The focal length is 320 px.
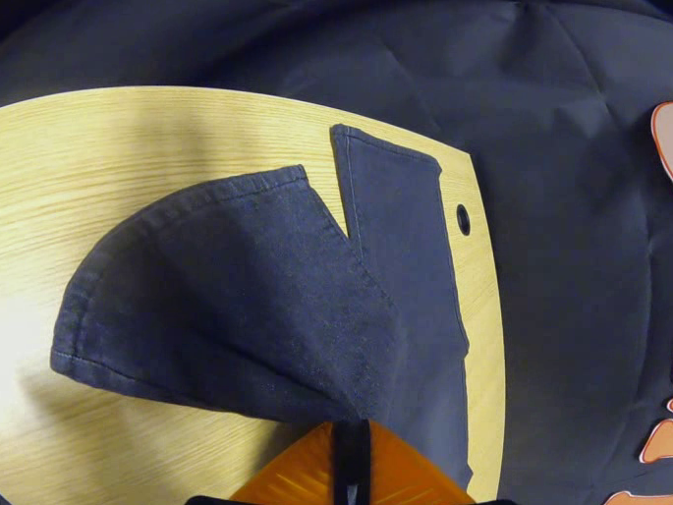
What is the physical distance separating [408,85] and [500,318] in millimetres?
637

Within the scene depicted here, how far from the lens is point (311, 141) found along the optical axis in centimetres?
26.4

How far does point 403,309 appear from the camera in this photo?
12.30 inches

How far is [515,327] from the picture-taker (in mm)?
597

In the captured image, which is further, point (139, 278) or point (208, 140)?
point (208, 140)

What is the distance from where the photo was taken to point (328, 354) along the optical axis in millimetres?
213

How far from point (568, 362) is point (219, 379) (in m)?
0.669

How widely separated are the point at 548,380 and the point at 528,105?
2.230ft

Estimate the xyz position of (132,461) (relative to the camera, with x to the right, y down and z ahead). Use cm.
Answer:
(-11.5, 12.0, 10.6)

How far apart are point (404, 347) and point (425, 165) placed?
286 millimetres

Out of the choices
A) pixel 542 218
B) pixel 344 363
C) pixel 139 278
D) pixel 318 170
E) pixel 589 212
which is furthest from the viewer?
pixel 542 218

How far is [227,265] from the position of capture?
0.576ft

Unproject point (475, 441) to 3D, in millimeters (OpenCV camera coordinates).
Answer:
(253, 384, 434)

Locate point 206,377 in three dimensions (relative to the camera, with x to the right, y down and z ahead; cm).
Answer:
(-7.3, 7.5, 14.9)

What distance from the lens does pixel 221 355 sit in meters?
0.159

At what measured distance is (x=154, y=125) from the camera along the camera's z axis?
16.3cm

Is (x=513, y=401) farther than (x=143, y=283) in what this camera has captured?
Yes

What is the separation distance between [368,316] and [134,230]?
7.65 inches

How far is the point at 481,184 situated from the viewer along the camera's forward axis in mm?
641

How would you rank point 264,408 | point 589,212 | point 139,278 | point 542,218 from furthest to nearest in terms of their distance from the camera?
1. point 542,218
2. point 589,212
3. point 264,408
4. point 139,278

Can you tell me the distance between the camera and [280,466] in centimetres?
8.7

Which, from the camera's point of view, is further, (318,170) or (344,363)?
(318,170)

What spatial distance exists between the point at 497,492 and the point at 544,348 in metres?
0.580
